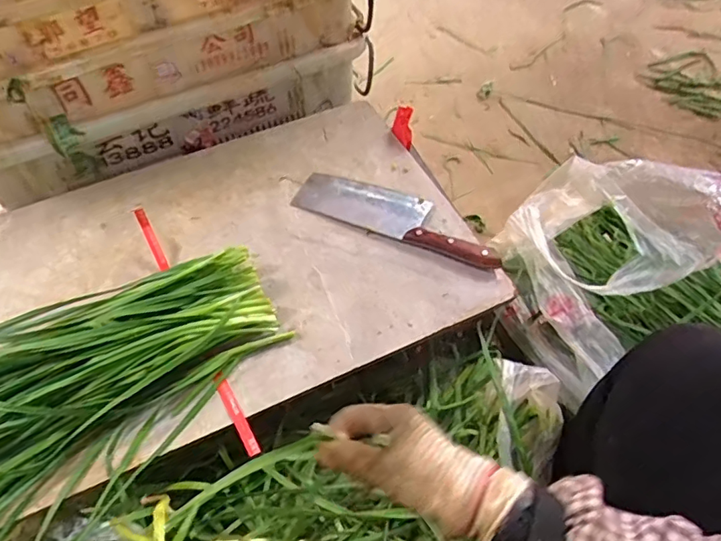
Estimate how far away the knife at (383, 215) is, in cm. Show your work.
Edges: (297, 191), (500, 260)
Real size across the line of sight: about 28.4 cm
Size in the image = sqrt((500 - 297)^2 + (260 - 191)^2) = 214 px
Focal length: about 530 px
Distance = focal length * real size / size in the image = 530 * 28.4 / 214 = 70.3 cm
